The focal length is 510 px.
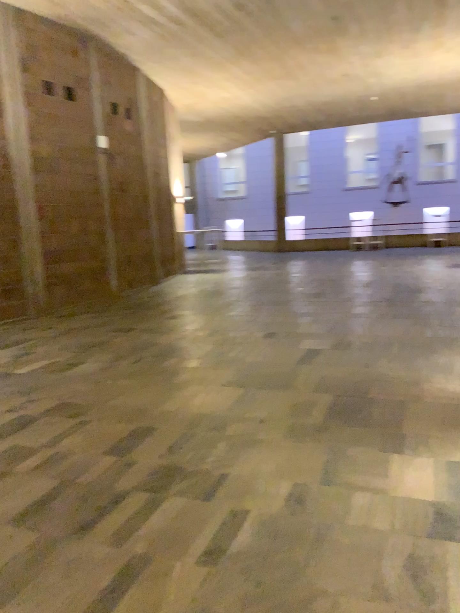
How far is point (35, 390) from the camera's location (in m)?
4.38

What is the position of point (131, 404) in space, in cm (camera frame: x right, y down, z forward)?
(-75, 81, 394)

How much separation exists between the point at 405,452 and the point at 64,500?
1899 mm

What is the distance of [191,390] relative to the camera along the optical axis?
4.20m

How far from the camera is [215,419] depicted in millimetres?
3582

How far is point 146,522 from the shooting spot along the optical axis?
2.41m

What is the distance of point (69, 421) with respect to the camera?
3.68 meters

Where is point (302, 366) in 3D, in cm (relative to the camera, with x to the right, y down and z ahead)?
(67, 61, 468)

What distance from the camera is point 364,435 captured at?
10.5ft

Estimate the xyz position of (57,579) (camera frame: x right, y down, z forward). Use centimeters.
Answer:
(-69, 112, 205)

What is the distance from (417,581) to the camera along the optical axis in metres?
1.93

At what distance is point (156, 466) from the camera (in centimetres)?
294

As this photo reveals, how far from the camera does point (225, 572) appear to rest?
2041mm

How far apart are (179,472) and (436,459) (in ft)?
4.71

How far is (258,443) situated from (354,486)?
0.72 meters

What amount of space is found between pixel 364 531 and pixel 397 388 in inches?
76.0

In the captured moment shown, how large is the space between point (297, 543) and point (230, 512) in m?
0.38
